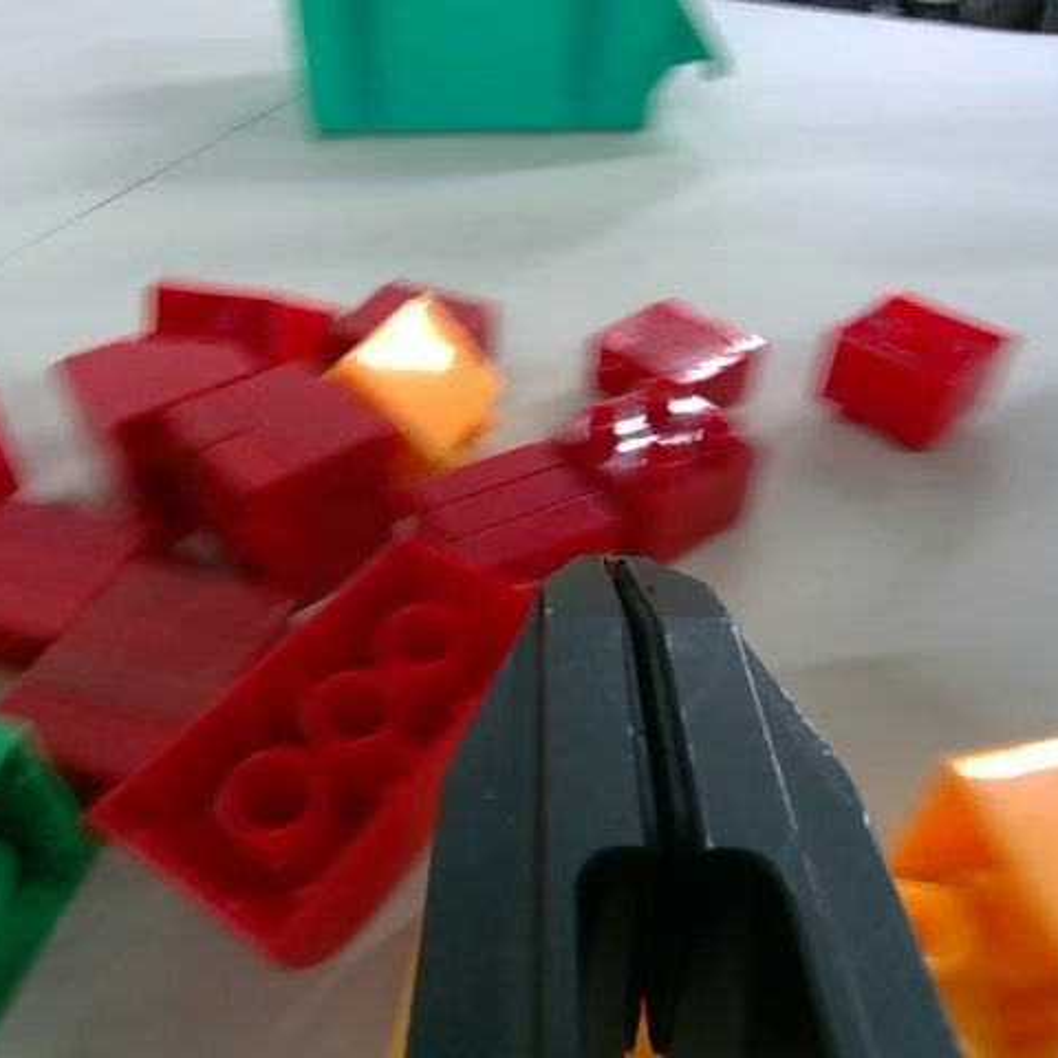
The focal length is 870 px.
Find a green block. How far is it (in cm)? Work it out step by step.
Pixel: (391, 65)
Endpoints: (307, 67), (673, 67)
Size in the image = 673 - 307 = 366 px
Real size ≈ 14.4 cm
Distance from the camera = focal length * real size / size in the image = 870 * 14.4 / 366 = 34.2 cm
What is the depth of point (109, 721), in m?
0.124
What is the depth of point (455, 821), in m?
0.063
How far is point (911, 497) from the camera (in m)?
0.197
